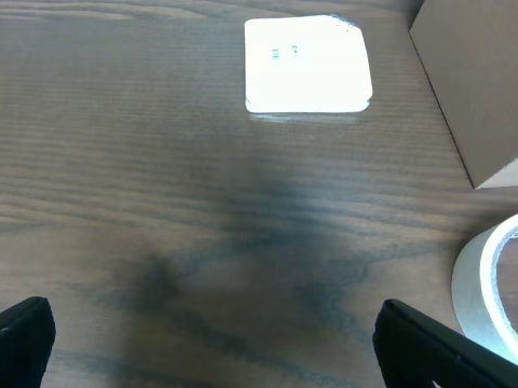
> how far sideways is the white tape roll @ (x=485, y=323) from the tool tip
(A) right 12 centimeters
(B) left 12 centimeters
A
> would 7 centimeters of forward travel leave the gripper short of the white tape roll @ (x=485, y=323)
(A) No
(B) Yes
A
> Report the white tape roll @ (x=485, y=323)'s offset above or below the gripper's aim line in the gripper's frame.
(A) down 5 centimeters
(B) up 5 centimeters
A
